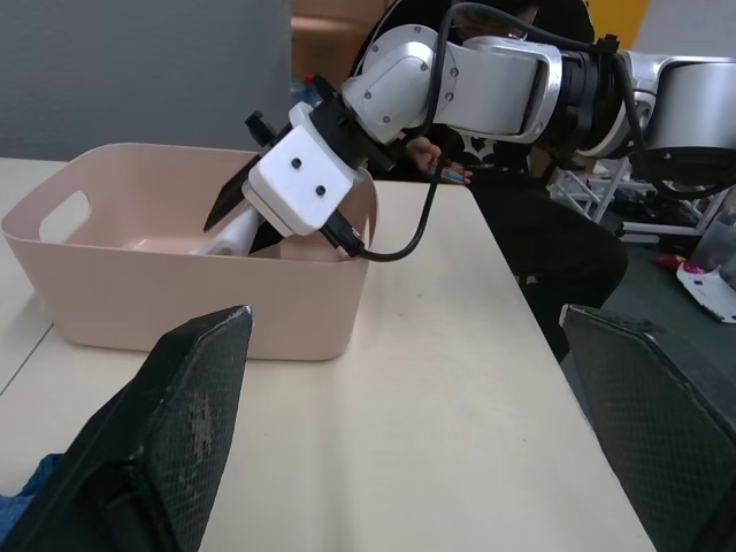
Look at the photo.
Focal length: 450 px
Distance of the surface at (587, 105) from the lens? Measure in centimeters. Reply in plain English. The surface at (587, 105) is at a depth of 27.3cm.
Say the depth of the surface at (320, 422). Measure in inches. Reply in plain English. The camera sees the surface at (320, 422) at a depth of 11.5in.
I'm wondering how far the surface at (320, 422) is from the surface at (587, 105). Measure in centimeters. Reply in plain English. Measured point to point, the surface at (587, 105) and the surface at (320, 422) are 26.0cm apart.
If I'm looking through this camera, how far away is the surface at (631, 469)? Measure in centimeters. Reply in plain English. The distance from the camera to the surface at (631, 469) is 7.6cm.
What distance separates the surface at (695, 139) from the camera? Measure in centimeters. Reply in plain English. The camera is separated from the surface at (695, 139) by 25.8cm.
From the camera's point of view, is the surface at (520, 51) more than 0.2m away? Yes
